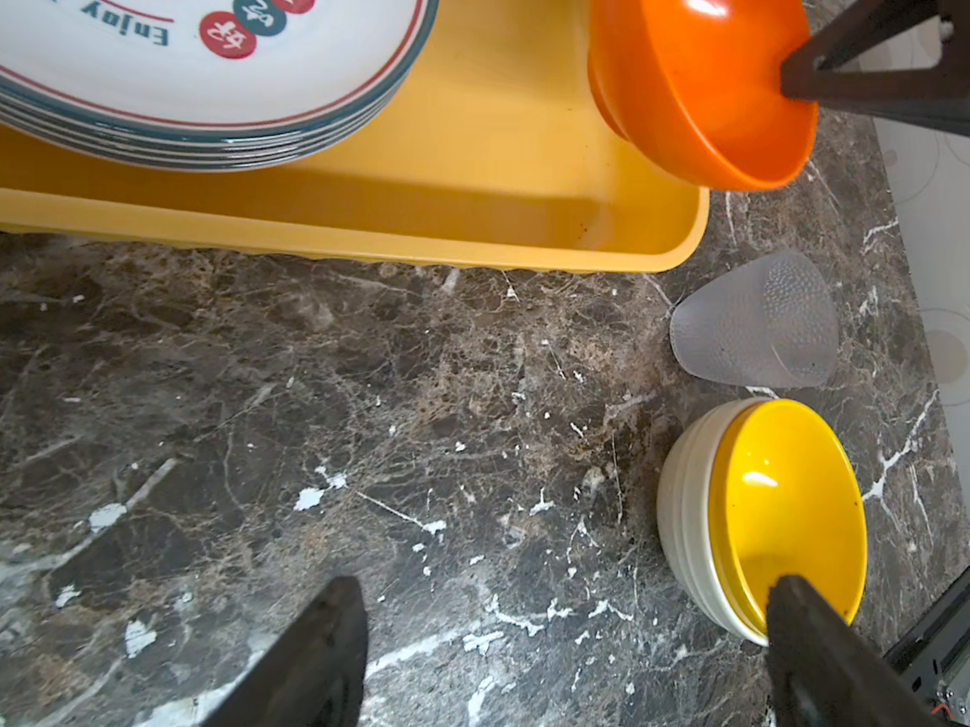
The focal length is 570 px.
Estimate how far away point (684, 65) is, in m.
0.242
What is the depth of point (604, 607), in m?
0.300
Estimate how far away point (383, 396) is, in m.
0.253
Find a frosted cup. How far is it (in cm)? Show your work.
Pixel: (755, 324)
Opposite edges: (671, 319), (837, 319)
Size in the image = 837 - 671 = 166 px
Real size: about 9.7 cm
Distance = focal length * real size / size in the image = 570 * 9.7 / 166 = 33.3 cm
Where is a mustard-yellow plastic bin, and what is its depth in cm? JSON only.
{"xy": [491, 173], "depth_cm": 30.7}
